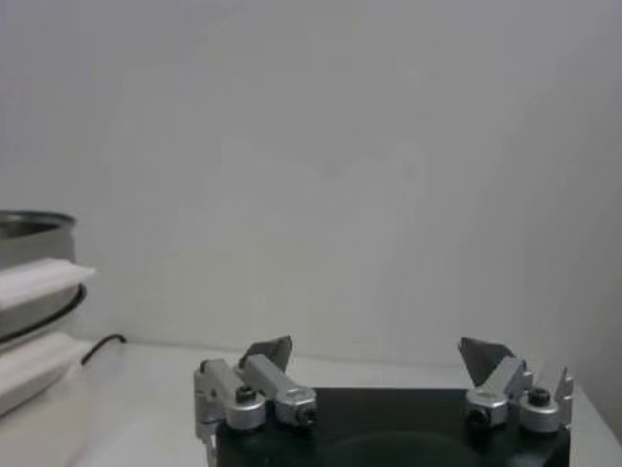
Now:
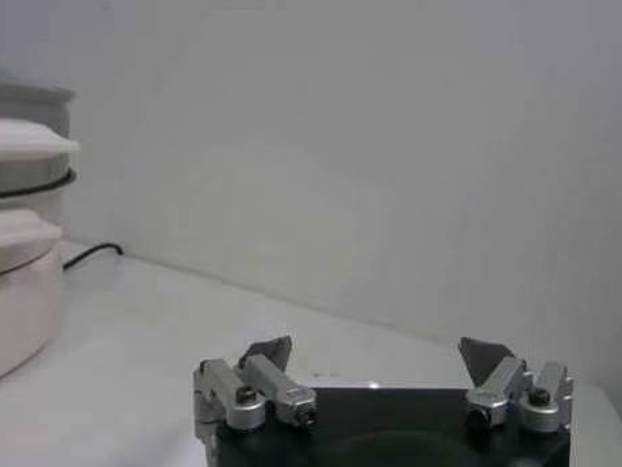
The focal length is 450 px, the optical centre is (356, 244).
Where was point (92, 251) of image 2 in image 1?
[99, 345]
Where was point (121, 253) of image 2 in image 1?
[124, 342]
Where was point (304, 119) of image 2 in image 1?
[275, 194]
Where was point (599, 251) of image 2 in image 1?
[550, 264]
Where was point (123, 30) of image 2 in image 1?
[97, 140]
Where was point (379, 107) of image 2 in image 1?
[339, 174]
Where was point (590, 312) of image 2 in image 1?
[553, 318]
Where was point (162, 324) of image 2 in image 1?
[180, 402]
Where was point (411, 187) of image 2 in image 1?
[380, 237]
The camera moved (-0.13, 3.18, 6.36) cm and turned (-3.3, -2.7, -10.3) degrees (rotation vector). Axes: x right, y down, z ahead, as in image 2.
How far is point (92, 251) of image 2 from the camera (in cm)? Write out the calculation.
Same point in image 1: (99, 345)
Lens distortion: small
Corrected for the turn = (99, 345) rotated by (3.3, 2.7, 10.3) degrees = (117, 272)
Disparity in x = 117 - 92 = 25 px
Pixels from centre = 117 - 356 = -239 px
Depth = (focal length * move right - pixels from centre * move ahead) / disparity = (450 * (-0.13) - (-239) * 6.36) / 25 = (-58.5 - (-1520.04)) / 25 = 1461.54 / 25 = 58.5 cm
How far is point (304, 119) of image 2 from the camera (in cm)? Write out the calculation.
Same point in image 1: (275, 194)
Lens distortion: small
Corrected for the turn = (275, 194) rotated by (3.3, 2.7, 10.3) degrees = (309, 156)
Disparity in y = 156 - 119 = 37 px
Pixels from centre = 156 - 244 = -88 px
Depth = (focal length * move down - pixels from centre * move ahead) / disparity = (450 * 3.18 - (-88) * 6.36) / 37 = (1431 - (-559.68)) / 37 = 1990.68 / 37 = 53.8 cm
